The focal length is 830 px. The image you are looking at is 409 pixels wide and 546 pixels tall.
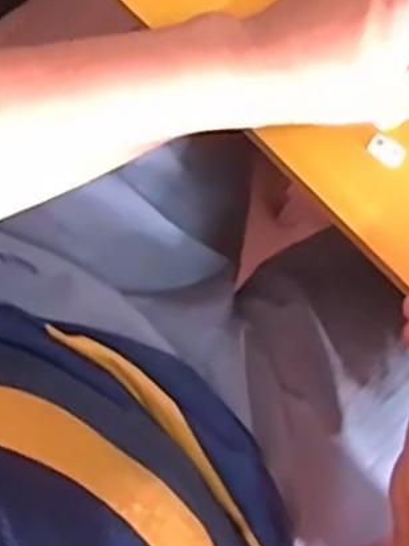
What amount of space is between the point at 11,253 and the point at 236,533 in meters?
0.190

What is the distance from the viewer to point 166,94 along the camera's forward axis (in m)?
0.374

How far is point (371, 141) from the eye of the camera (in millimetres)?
449

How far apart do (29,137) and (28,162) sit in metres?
0.013

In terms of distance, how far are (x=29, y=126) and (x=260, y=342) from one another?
0.204 metres

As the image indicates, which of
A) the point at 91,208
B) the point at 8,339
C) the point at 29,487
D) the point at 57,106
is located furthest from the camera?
the point at 91,208

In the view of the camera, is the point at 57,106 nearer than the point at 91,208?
Yes

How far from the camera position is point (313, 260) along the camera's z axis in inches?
21.75

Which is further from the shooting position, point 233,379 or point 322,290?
point 322,290

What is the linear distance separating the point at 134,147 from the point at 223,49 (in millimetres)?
61

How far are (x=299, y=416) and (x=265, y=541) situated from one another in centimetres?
7.1

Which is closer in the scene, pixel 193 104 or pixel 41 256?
pixel 193 104

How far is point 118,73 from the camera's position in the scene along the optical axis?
36.6 cm

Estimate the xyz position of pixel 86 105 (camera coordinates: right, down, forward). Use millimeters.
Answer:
(-52, -74, 366)

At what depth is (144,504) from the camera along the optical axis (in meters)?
0.351

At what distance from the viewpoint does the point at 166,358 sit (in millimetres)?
451

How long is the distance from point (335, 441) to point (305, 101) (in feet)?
0.656

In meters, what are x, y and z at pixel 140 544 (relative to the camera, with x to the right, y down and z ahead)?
(-0.025, 0.106, 0.334)

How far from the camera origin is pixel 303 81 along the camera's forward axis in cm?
38.2

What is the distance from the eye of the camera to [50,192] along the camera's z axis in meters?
0.388

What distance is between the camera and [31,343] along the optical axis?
44.2cm

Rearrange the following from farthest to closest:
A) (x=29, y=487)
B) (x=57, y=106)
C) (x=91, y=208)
1. (x=91, y=208)
2. (x=57, y=106)
3. (x=29, y=487)

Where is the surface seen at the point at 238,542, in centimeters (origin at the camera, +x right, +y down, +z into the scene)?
(1.8, 13.4, 42.1)
